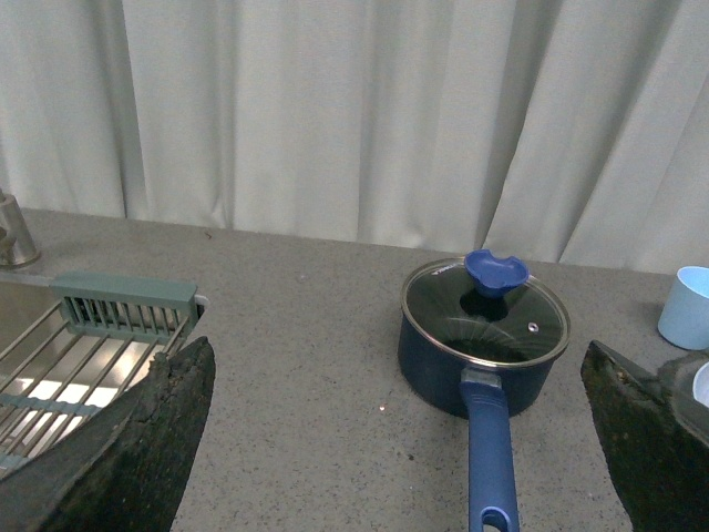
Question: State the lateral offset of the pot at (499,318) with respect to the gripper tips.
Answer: For the fingers to line up with the pot at (499,318), the hand should shift 140 millimetres to the right.

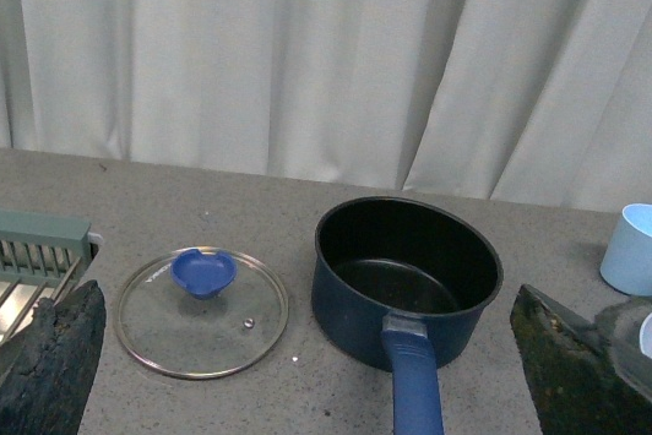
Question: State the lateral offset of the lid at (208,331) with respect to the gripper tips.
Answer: For the fingers to line up with the lid at (208,331), the hand should shift 58 millimetres to the left.

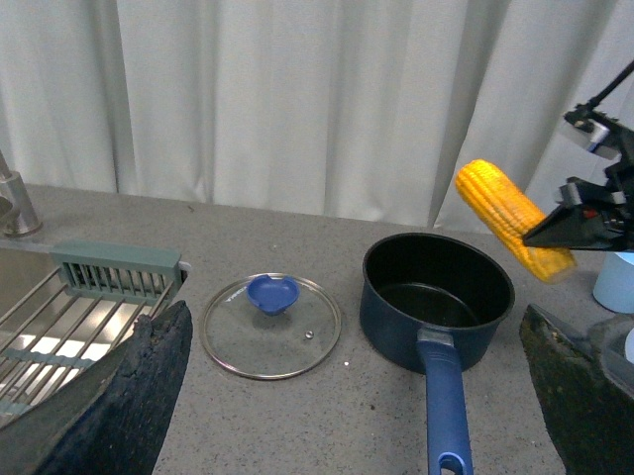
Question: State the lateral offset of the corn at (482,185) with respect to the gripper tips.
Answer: For the fingers to line up with the corn at (482,185), the hand should shift 156 millimetres to the right.

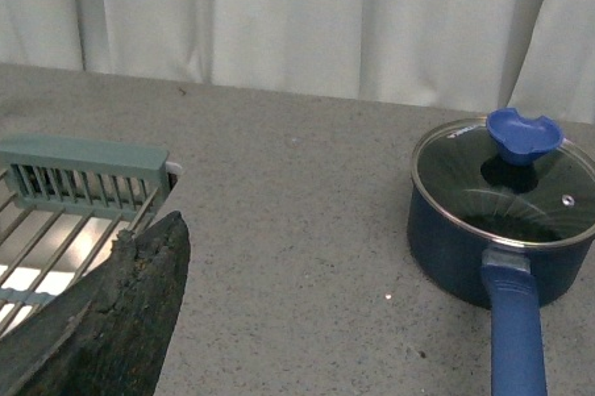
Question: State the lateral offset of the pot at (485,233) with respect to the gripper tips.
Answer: For the fingers to line up with the pot at (485,233), the hand should shift 87 millimetres to the right.

